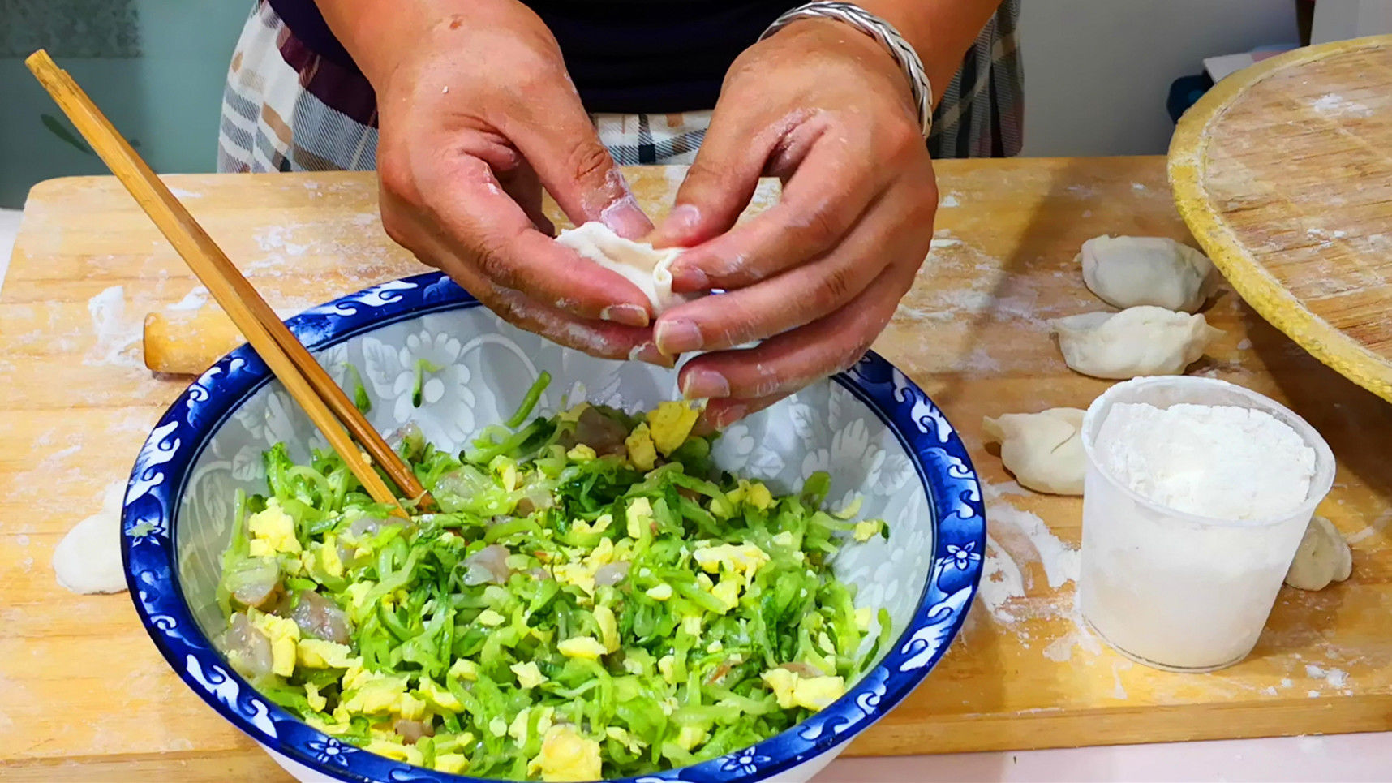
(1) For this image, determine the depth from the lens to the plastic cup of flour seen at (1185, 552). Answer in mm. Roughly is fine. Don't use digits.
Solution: five hundred thirty-two millimetres
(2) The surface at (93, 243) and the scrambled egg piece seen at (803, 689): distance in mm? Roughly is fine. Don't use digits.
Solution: three hundred ninety-six millimetres
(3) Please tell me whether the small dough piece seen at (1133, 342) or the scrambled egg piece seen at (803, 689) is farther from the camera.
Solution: the small dough piece
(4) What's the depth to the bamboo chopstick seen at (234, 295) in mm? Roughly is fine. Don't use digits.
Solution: five hundred sixty-one millimetres
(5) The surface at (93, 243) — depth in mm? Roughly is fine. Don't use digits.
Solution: seven hundred thirty-five millimetres
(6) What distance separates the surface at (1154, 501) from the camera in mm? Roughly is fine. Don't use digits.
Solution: five hundred thirty-three millimetres
